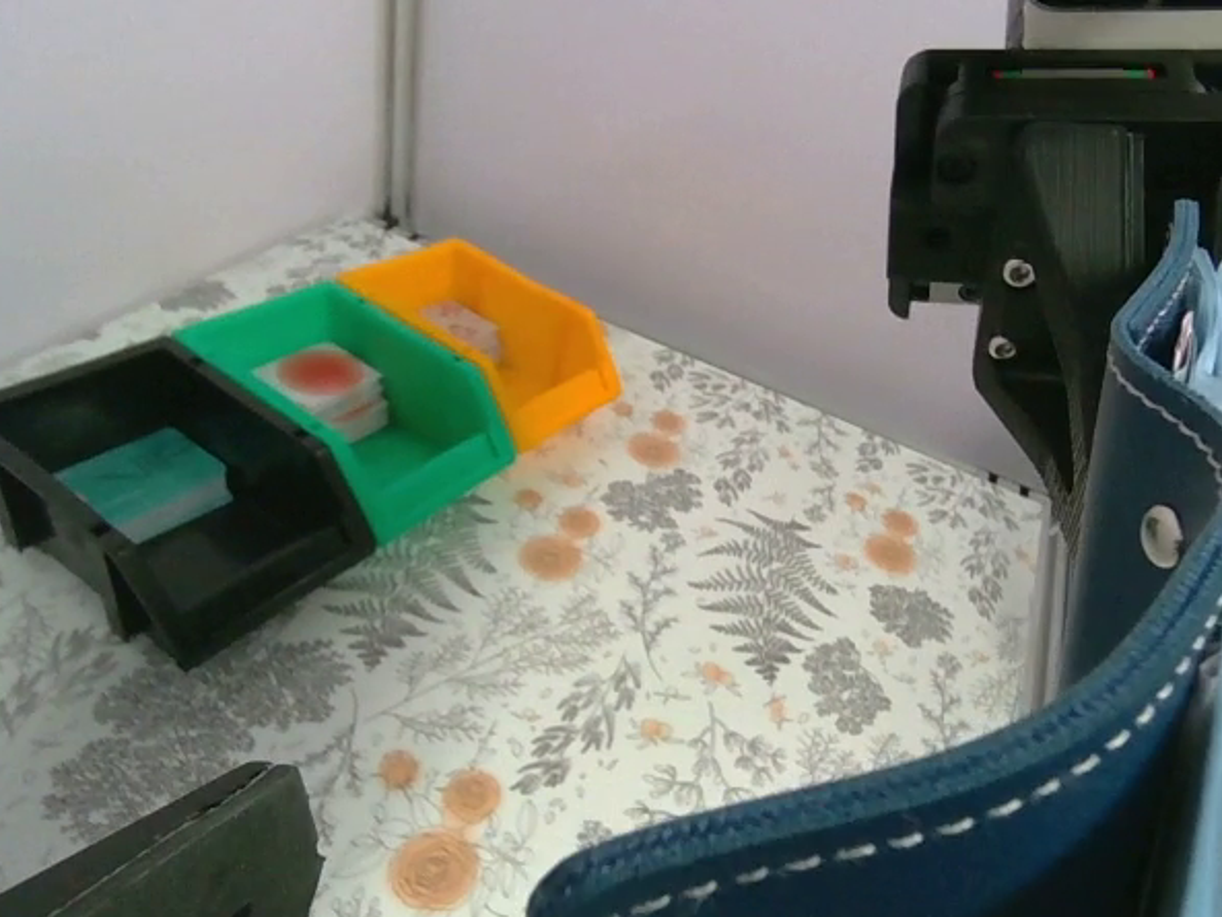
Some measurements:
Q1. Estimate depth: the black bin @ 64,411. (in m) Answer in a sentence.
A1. The estimated depth of the black bin @ 64,411 from the camera is 0.494 m.

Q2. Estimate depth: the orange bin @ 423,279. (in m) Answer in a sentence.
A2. The estimated depth of the orange bin @ 423,279 from the camera is 0.689 m.

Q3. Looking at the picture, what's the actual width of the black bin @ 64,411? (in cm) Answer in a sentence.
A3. For the black bin @ 64,411, the width is 13.7 cm.

